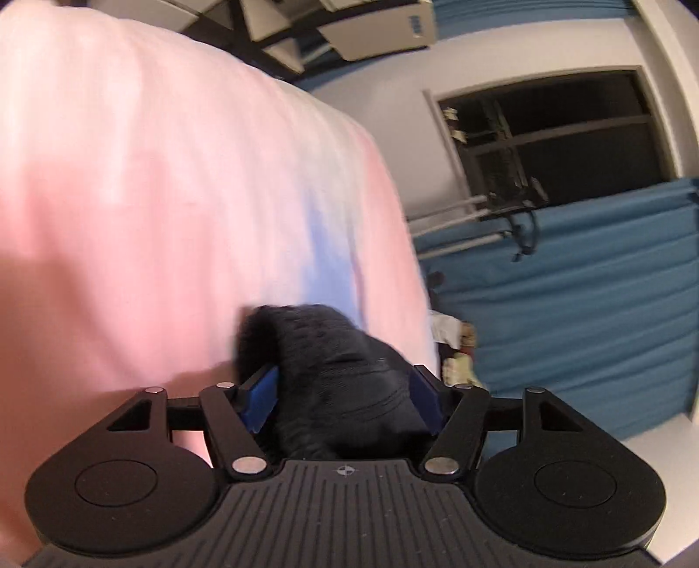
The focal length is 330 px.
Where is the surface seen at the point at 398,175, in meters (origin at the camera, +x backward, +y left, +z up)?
(-1.592, -0.281, 0.601)

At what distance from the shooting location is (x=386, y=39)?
0.830 metres

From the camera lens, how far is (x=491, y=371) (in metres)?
1.691

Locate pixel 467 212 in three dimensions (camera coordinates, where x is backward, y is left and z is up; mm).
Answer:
(-1313, -533, 345)

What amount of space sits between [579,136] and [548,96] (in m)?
0.273

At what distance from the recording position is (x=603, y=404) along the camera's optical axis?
1.460 meters

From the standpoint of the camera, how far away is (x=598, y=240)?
1.265 m

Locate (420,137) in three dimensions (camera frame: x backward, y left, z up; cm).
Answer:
(-150.6, -39.3, 78.8)

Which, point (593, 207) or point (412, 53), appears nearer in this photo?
point (593, 207)

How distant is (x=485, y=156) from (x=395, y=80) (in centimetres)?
62.2

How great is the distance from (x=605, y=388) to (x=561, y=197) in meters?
1.162

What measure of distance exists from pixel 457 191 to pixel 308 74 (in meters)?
0.910

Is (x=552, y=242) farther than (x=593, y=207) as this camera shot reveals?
Yes

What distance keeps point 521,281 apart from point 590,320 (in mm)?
485

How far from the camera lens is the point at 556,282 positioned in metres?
1.416

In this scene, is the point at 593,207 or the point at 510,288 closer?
the point at 593,207

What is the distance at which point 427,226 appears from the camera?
54.79 inches

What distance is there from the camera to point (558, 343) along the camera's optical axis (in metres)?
1.498

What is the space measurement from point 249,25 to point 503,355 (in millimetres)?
1894

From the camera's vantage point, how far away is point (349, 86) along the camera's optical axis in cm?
152.5

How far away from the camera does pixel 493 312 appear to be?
5.230 ft
